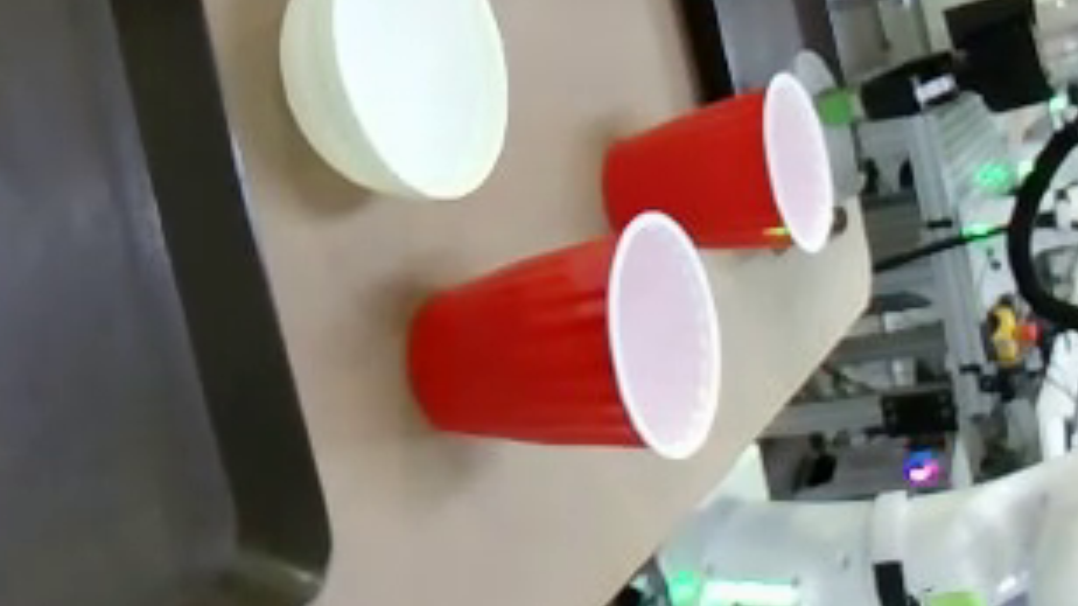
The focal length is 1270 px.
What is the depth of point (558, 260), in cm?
48.8
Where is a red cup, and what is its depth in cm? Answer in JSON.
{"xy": [586, 345], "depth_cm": 45.7}
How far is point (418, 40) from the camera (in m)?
0.491
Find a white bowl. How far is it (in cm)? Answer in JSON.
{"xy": [390, 43], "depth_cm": 47.3}
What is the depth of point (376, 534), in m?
0.484
